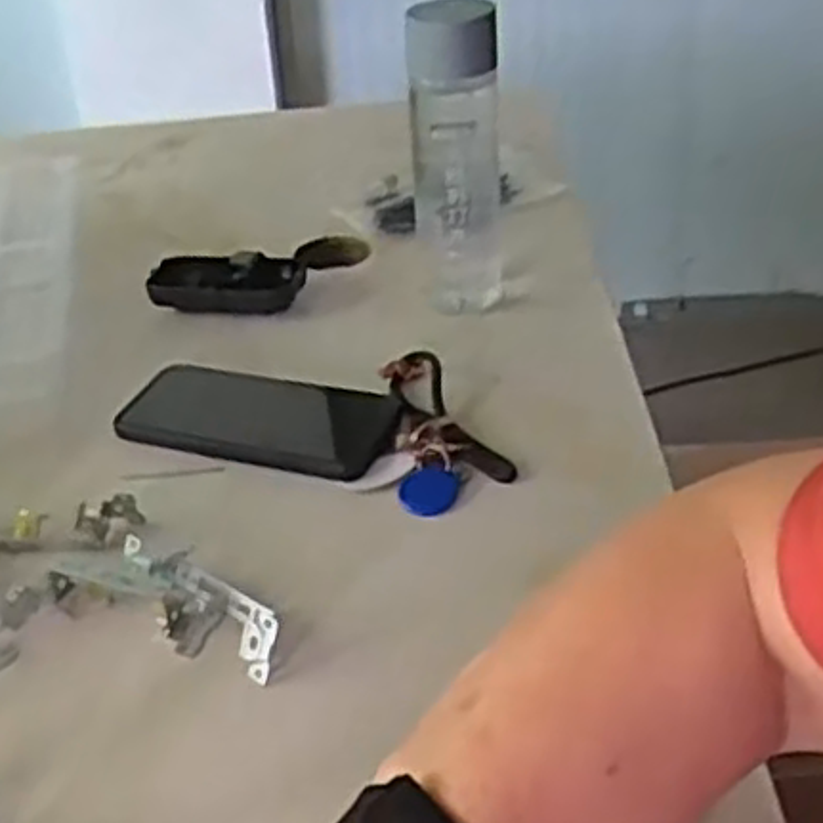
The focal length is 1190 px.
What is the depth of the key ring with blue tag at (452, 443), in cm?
69.0
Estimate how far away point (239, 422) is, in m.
0.719
